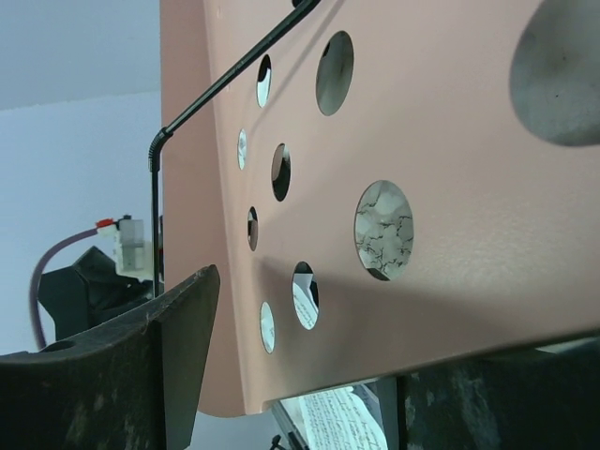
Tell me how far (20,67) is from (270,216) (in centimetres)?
75.7

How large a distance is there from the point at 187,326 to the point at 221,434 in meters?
0.894

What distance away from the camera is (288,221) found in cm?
13.6

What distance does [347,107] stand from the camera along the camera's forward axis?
97mm

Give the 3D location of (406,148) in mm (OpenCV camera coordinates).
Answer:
(22, -16, 77)

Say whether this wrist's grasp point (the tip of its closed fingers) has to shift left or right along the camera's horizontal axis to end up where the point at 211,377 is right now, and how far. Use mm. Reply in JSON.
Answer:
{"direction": "left", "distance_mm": 39}

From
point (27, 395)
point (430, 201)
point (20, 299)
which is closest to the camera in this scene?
point (27, 395)

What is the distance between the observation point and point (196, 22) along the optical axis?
0.244 metres

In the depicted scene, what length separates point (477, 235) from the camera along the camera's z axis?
0.061 metres

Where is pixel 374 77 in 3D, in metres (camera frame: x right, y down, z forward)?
(0.017, -0.035, 0.086)

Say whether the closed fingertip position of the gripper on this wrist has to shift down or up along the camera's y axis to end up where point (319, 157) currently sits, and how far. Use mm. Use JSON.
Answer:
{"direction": "up", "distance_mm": 41}

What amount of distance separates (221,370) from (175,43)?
0.203 m

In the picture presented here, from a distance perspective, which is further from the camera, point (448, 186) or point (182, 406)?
point (182, 406)

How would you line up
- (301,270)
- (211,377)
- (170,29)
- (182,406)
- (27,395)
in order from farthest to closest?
(170,29) → (211,377) → (301,270) → (182,406) → (27,395)

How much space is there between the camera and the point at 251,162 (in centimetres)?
17.1

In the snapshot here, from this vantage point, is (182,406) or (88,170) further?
(88,170)

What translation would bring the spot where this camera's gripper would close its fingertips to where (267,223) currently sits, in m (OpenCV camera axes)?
(-0.009, -0.021, 0.007)

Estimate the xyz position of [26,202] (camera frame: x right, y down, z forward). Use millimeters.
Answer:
(-578, -52, 759)

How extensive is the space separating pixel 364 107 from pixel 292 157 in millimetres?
45

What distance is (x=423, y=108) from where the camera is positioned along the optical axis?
0.235ft

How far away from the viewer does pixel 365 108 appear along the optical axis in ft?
0.295

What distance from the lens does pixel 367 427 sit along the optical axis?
0.992ft

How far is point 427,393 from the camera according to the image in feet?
0.232

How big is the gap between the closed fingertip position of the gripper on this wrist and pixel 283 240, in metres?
0.017

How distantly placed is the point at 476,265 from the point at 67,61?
32.23 inches

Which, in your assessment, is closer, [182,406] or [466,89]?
[466,89]

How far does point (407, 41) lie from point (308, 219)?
61 millimetres
